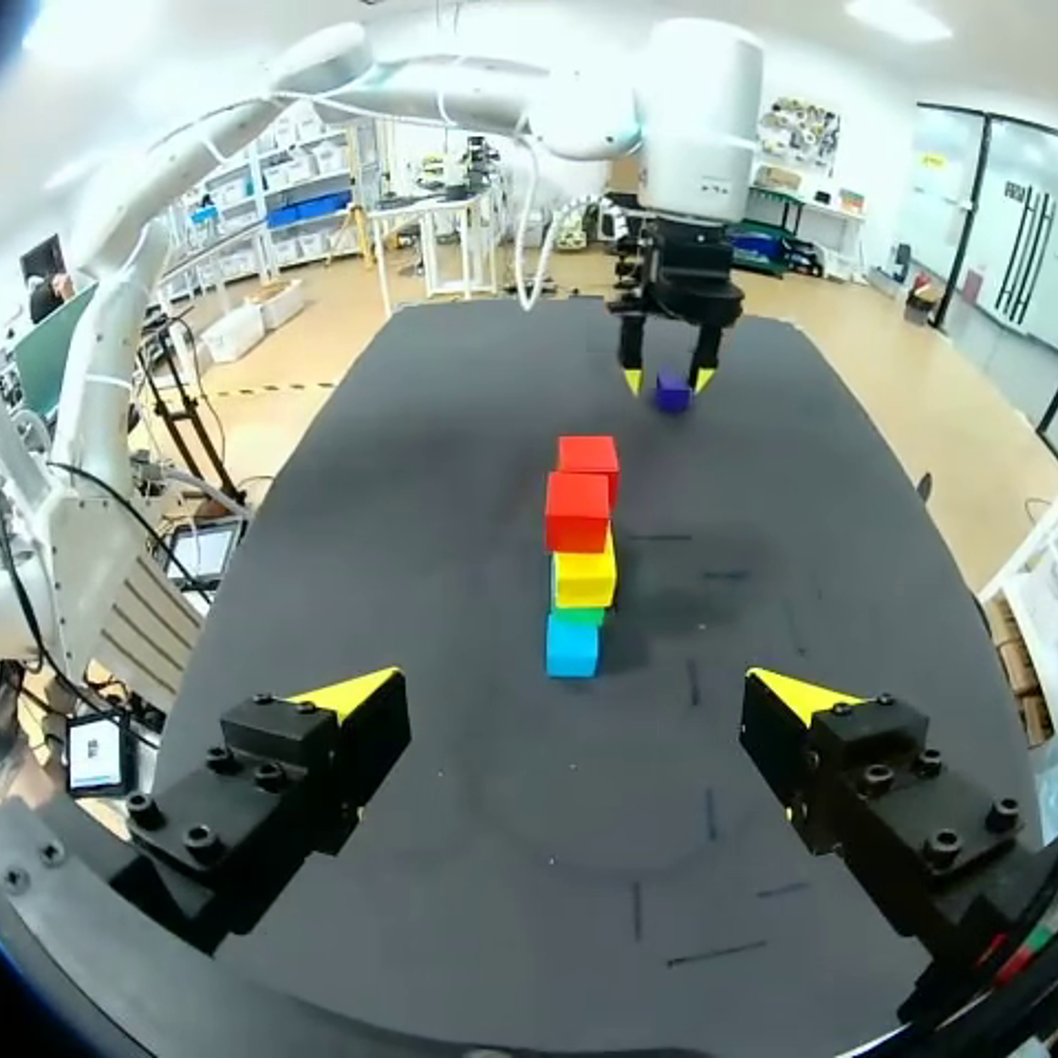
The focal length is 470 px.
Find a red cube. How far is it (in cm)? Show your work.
Pixel: (574, 508)
Edge pixels: (577, 474), (577, 552)
Apparent span = 552 − 474 = 78 px
Real span ≈ 3.9 cm
Depth = focal length × real span ÷ apparent span = 470 × 3.9 ÷ 78 = 23.5 cm
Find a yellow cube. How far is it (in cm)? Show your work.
Pixel: (585, 578)
Edge pixels: (554, 566), (616, 566)
Apparent span = 616 − 554 = 62 px
Real span ≈ 3.1 cm
Depth = focal length × real span ÷ apparent span = 470 × 3.1 ÷ 62 = 23.5 cm
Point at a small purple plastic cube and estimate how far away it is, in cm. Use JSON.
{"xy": [673, 395], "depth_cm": 47.8}
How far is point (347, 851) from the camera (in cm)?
18.9
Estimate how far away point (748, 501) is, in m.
0.404
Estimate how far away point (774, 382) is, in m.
0.556
